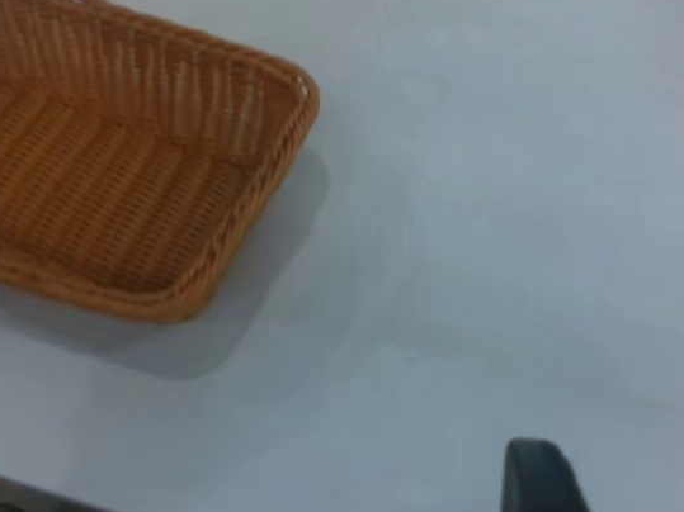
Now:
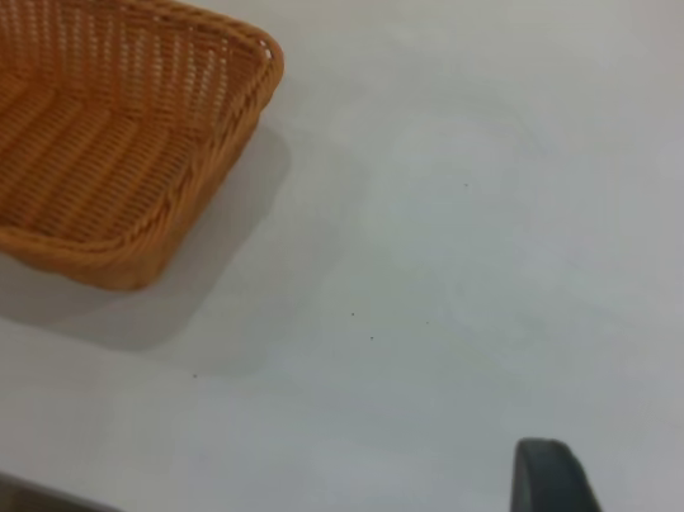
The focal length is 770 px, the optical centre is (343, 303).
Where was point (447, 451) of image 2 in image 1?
[483, 476]
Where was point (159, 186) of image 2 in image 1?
[203, 215]
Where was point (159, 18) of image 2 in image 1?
[197, 53]
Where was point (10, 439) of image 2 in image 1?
[77, 467]
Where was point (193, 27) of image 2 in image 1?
[231, 62]
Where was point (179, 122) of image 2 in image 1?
[220, 148]
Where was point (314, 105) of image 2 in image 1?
[351, 121]
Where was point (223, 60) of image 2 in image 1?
[261, 93]
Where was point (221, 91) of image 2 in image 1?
[260, 121]
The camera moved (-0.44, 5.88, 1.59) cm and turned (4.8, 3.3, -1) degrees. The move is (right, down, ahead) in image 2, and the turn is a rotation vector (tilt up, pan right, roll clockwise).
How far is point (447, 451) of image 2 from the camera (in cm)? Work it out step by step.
Same point in image 1: (483, 476)
Lens distortion: small
Without the rotation = (483, 476) rotated by (-4.8, -3.3, 1) degrees = (437, 545)
Disparity in y = 545 - 451 = 94 px
Pixels from centre = 545 - 303 = 242 px
Depth = (focal length * move down - pixels from centre * move ahead) / disparity = (770 * 5.88 - 242 * 1.59) / 94 = (4527.6 - 384.78) / 94 = 4142.82 / 94 = 44.1 cm
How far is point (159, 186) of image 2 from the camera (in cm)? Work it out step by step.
Same point in image 1: (203, 215)
Lens distortion: small
Without the rotation = (203, 215) rotated by (-4.8, -3.3, 1) degrees = (159, 276)
Disparity in y = 276 - 186 = 90 px
Pixels from centre = 276 - 303 = -27 px
Depth = (focal length * move down - pixels from centre * move ahead) / disparity = (770 * 5.88 - (-27) * 1.59) / 90 = (4527.6 - (-42.93)) / 90 = 4570.53 / 90 = 50.8 cm
